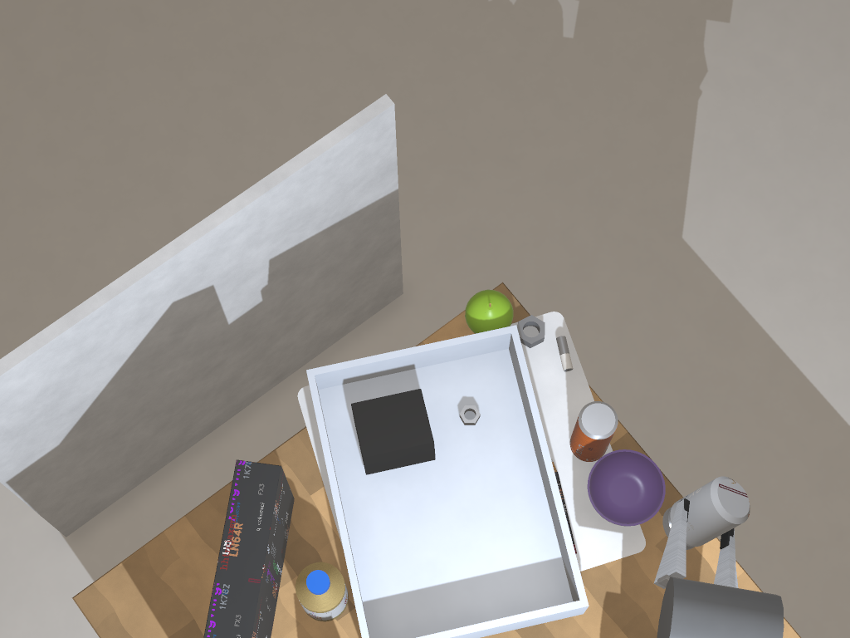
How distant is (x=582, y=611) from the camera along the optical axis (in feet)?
6.644

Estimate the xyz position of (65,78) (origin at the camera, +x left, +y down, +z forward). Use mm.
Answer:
(731, -488, 3057)

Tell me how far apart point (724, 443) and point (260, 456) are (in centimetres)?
86.5

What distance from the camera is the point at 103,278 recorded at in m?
2.916

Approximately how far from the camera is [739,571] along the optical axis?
2.070 m

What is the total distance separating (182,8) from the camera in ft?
10.201

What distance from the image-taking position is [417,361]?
213.4 centimetres

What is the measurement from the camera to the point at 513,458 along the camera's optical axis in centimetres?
212.0

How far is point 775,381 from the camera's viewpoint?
284.5cm

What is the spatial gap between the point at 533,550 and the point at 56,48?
5.269 feet

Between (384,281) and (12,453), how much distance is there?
790 millimetres

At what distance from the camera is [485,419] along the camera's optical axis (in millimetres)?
2138

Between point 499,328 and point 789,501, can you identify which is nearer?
point 499,328

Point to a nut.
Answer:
(534,323)

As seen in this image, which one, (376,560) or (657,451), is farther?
(657,451)

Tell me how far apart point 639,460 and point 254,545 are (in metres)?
0.564

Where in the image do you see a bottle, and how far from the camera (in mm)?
(322, 591), 1927 mm

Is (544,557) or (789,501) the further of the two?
(789,501)

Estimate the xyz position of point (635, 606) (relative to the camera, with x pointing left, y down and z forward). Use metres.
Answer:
(-0.287, 0.391, 2.055)
